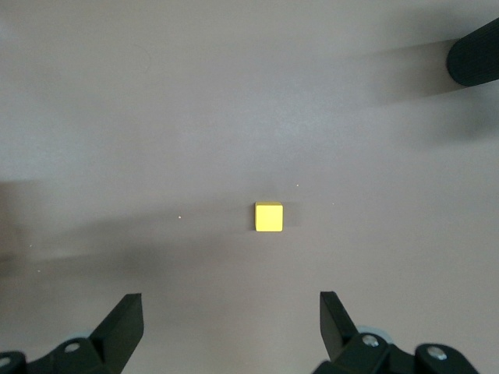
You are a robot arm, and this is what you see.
The block near (268, 216) is positioned to the gripper's right.
